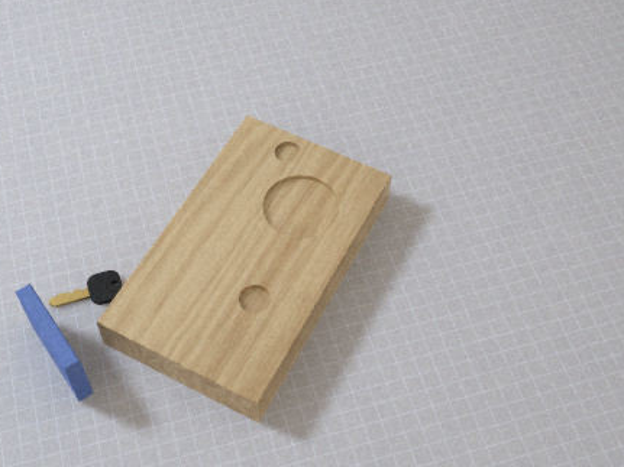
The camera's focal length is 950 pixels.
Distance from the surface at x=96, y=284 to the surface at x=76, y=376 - 3 inches
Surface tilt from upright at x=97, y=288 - 89 deg
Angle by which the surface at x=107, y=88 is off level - 0 deg
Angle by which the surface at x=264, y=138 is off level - 0 deg
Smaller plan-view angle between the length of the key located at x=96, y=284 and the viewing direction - 69 deg
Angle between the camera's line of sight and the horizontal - 57 deg
